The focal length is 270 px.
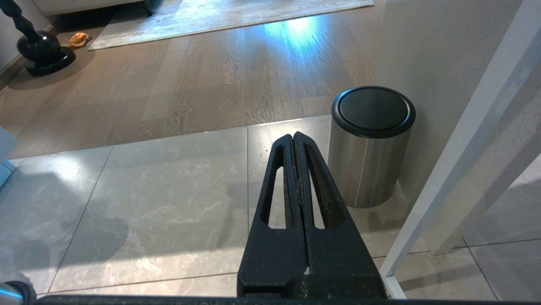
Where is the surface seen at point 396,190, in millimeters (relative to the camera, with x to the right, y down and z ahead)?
(399, 113, 850)

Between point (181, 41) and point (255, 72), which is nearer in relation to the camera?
point (255, 72)

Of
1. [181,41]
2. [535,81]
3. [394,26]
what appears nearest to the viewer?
[535,81]

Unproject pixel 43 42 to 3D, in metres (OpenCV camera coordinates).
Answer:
(-1.371, -0.680, 1.617)

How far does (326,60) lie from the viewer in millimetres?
1387

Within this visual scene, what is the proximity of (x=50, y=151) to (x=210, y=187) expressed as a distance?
0.799 metres

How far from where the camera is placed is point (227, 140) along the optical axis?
1.091 m

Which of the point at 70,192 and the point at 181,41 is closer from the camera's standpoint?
the point at 70,192

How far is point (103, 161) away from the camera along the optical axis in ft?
3.585

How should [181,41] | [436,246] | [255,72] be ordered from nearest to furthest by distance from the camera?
[436,246], [255,72], [181,41]

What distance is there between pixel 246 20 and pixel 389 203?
1.530 meters

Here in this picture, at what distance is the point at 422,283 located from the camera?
2.230ft

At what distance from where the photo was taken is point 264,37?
5.346 feet

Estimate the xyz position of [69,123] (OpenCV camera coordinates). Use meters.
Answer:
(-0.970, -0.151, 1.293)

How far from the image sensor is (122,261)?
80.9cm

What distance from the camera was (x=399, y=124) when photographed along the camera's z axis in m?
0.642

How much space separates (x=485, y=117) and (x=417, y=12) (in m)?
0.517

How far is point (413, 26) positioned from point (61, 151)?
4.583ft

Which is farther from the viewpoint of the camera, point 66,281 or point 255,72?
point 255,72

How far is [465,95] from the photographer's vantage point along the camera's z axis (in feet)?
1.672

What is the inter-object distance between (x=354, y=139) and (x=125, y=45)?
1.772 meters

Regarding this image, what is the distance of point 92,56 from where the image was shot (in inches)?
68.45

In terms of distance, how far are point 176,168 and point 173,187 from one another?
8.4 centimetres
